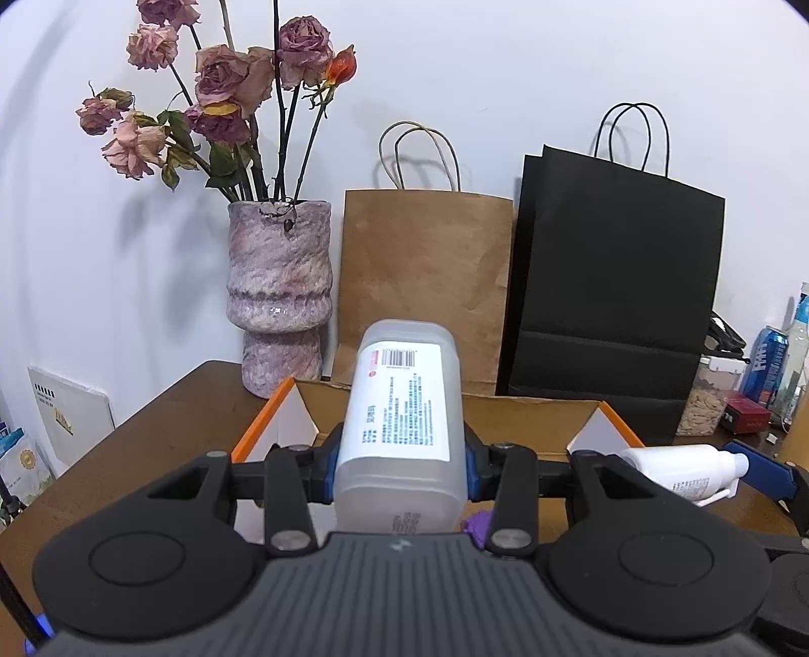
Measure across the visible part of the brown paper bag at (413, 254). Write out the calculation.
Actual size ≈ 20.2 cm
Edges: (342, 249), (509, 262)
Size in pixels = √((509 − 342)² + (262 − 249)²) = 168 px
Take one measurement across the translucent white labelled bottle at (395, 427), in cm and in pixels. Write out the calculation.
Actual size ≈ 3.7 cm
Edges: (344, 427), (462, 427)
Size in pixels = 462 − 344 = 118 px
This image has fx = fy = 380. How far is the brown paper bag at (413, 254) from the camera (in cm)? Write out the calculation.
Depth = focal length × actual size ÷ size in pixels = 380 × 20.2 ÷ 168 = 45.7 cm
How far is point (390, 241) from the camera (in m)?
0.434
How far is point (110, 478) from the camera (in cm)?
26.1
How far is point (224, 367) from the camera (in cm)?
52.1
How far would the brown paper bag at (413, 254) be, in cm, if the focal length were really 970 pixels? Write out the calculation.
Depth = focal length × actual size ÷ size in pixels = 970 × 20.2 ÷ 168 = 116.6 cm
